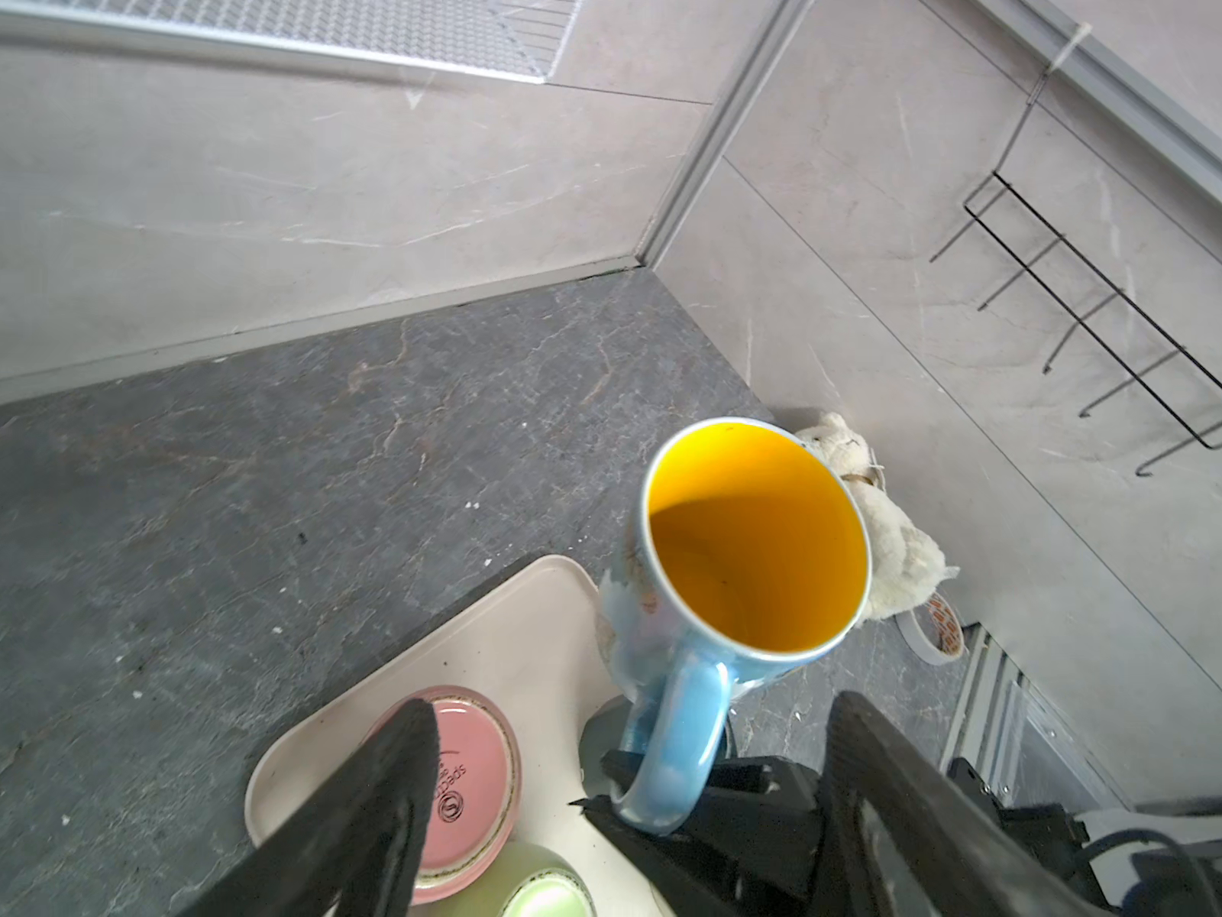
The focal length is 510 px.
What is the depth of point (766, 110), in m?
0.69
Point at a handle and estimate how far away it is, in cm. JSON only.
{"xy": [658, 800], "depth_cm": 15.3}
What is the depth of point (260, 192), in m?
0.40
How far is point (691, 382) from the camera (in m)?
0.72
